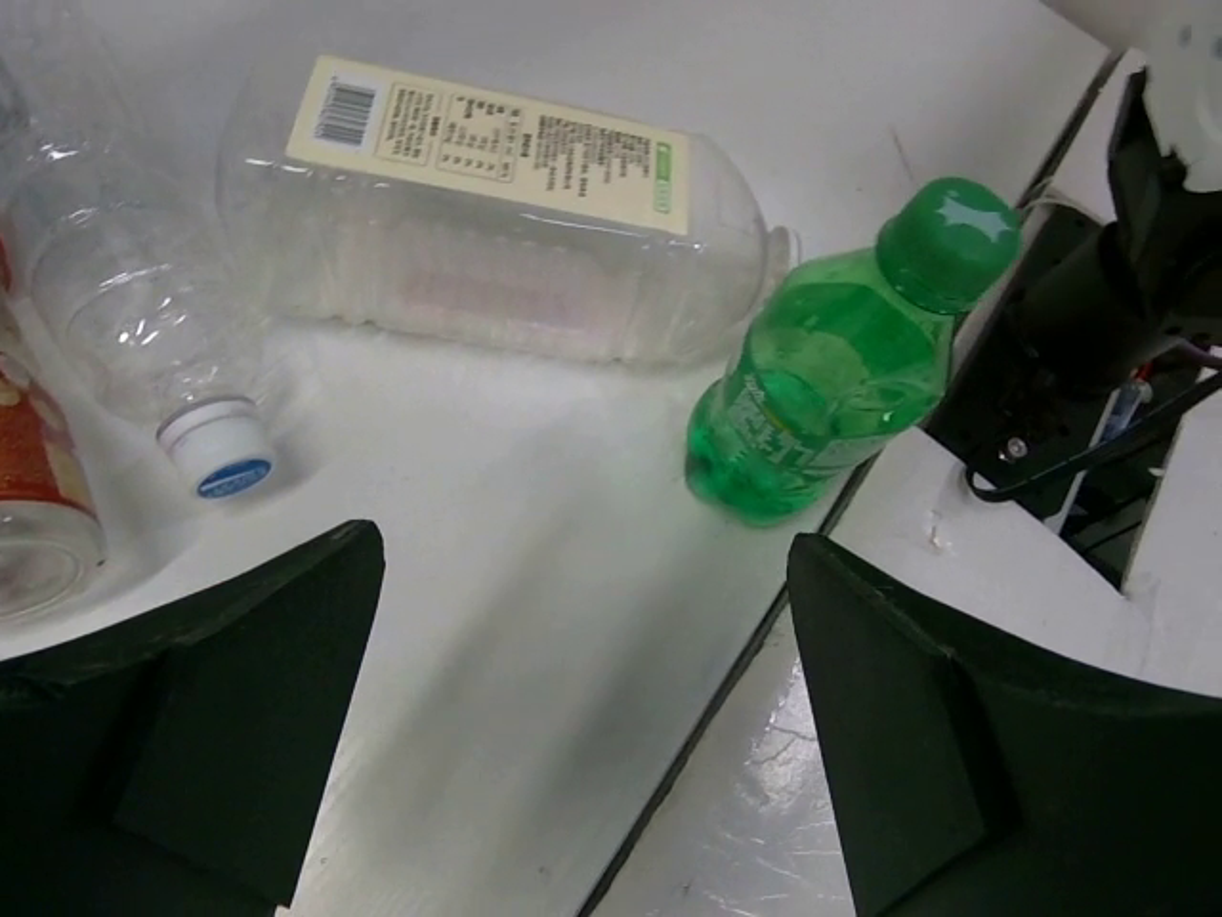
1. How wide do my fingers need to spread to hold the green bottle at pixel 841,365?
6.1 cm
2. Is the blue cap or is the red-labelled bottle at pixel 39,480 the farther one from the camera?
The blue cap
